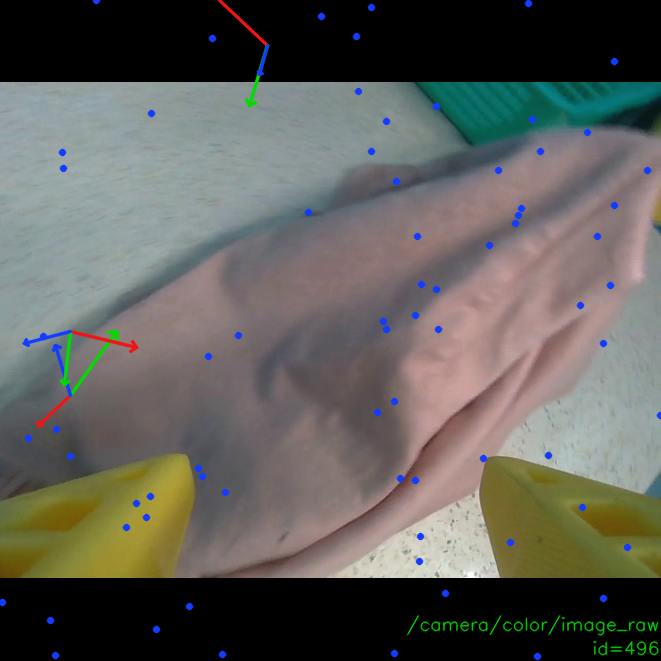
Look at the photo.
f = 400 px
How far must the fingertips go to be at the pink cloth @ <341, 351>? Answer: 9 cm.
